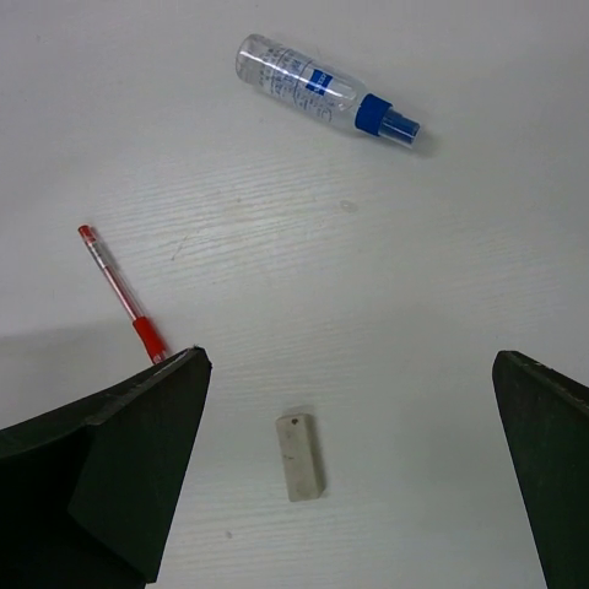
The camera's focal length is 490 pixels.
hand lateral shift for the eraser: left: 0.03 m
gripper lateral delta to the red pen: left: 0.16 m
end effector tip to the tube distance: 0.21 m
